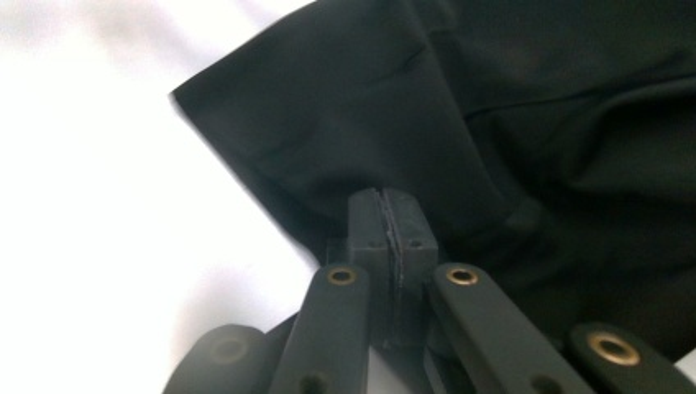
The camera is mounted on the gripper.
distance from camera to the surface at x=92, y=61 (inches) ... 6.5
range the black cloth at x=394, y=105 to the surface at x=163, y=192 (inches) ... 3.6
white tabletop pixel ... x=105, y=204
